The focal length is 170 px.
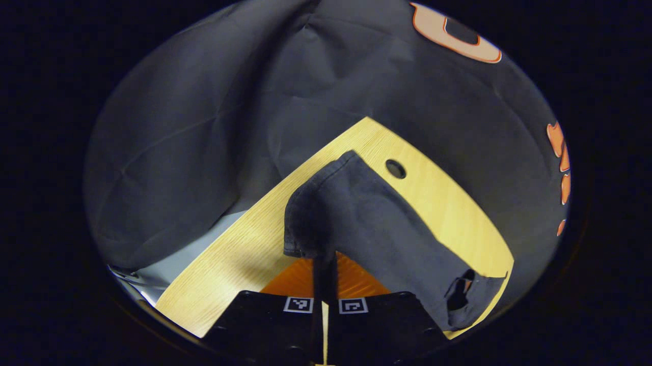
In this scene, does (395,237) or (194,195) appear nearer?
(395,237)

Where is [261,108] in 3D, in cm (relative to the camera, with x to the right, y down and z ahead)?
(-19.4, -27.1, 41.0)

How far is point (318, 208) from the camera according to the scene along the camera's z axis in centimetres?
18.2

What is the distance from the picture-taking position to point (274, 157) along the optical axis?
63.0 cm

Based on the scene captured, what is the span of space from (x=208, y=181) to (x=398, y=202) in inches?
22.17

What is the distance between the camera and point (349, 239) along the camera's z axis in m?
0.175

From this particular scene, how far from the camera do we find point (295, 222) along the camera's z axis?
0.166m

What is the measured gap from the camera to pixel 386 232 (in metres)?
0.186

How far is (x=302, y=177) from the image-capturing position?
8.03 inches

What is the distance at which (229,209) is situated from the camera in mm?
730

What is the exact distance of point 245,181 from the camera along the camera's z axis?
64.2cm

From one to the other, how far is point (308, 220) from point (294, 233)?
2.3 cm

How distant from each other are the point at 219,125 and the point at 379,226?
0.459 m

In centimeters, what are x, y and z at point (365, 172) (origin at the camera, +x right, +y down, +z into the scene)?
(5.5, -2.3, 21.8)

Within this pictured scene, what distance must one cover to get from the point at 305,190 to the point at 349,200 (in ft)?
0.179

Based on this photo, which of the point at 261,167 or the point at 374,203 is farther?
the point at 261,167

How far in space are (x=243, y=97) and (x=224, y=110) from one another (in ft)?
0.212

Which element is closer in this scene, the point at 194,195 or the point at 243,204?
the point at 194,195

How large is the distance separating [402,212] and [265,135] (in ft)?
1.658

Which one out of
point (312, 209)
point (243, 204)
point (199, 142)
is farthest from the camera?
point (243, 204)

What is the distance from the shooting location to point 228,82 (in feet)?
0.853

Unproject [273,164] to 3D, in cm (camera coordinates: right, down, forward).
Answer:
(-22.5, -11.1, 67.0)

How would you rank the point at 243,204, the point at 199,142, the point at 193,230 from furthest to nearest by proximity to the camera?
1. the point at 243,204
2. the point at 193,230
3. the point at 199,142
